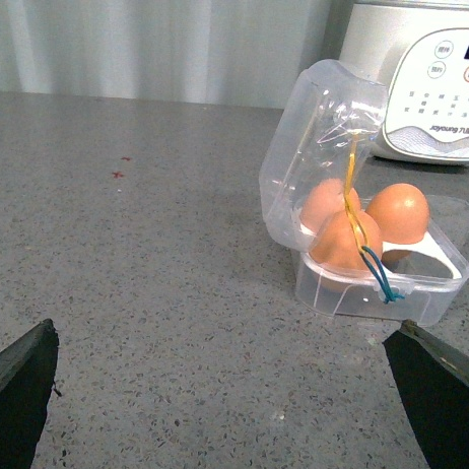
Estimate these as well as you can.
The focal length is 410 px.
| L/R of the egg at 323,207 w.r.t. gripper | Right. |
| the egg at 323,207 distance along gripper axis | 141 millimeters. |
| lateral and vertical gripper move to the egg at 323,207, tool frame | 72 millimeters to the right, 28 millimeters down. |
